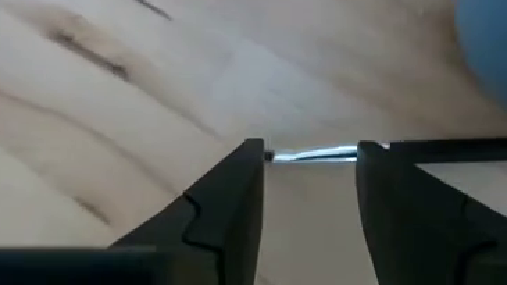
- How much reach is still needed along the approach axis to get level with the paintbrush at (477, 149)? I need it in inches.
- Approximately 0.4 inches.
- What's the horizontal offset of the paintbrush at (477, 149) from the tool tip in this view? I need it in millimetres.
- 45 millimetres to the right to line up with the paintbrush at (477, 149).
